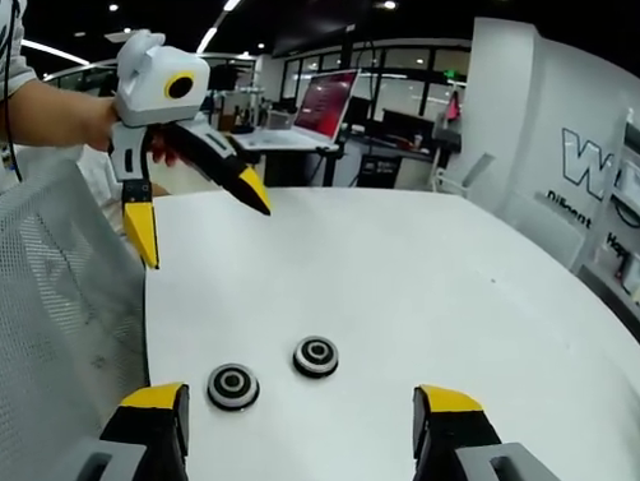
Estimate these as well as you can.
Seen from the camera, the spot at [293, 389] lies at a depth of 0.22 m.
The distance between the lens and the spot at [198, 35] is 3.00 m.
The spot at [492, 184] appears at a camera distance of 1.83 m.
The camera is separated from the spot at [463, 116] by 1.98 m.
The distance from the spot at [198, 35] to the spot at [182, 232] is 4.44 m.
